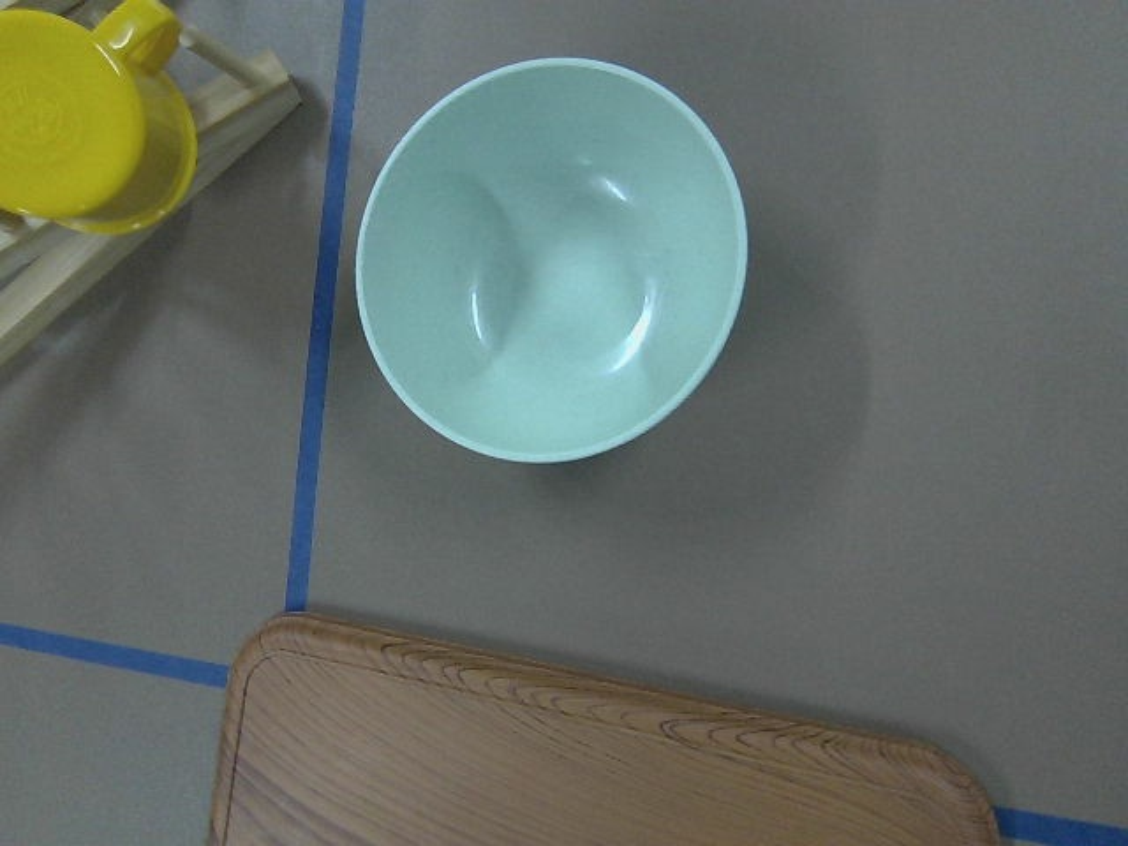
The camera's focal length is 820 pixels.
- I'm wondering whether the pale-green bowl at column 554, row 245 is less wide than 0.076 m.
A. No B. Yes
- A. No
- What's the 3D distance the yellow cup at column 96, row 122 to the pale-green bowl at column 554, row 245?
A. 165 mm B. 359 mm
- A. 165 mm
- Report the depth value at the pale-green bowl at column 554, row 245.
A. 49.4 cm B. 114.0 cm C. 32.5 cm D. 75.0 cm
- C. 32.5 cm
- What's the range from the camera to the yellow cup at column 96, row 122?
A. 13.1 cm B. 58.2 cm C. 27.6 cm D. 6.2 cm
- C. 27.6 cm
